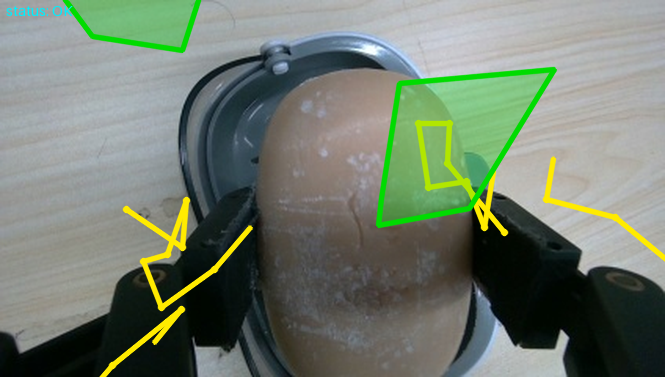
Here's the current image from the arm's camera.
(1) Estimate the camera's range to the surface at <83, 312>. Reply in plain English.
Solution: Close to 14.0 cm.
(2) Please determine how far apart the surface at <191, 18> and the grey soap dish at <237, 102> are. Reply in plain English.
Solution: Approximately 5.8 cm.
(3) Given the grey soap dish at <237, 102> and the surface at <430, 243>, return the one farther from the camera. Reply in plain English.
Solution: The more distant is the grey soap dish at <237, 102>.
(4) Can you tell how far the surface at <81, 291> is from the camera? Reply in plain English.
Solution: About 14.1 cm.
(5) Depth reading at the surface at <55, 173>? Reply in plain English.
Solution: That's 14.2 cm.
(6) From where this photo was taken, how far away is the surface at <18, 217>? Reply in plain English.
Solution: 13.8 cm, roughly.
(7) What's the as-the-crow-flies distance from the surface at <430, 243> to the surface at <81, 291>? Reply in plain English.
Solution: The distance is about 14.4 cm.
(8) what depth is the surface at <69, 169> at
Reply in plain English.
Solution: 14.3 cm.
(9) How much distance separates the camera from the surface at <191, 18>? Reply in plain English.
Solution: About 15.6 cm.
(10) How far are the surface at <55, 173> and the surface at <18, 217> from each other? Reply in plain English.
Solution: Straight line: 2.2 cm.
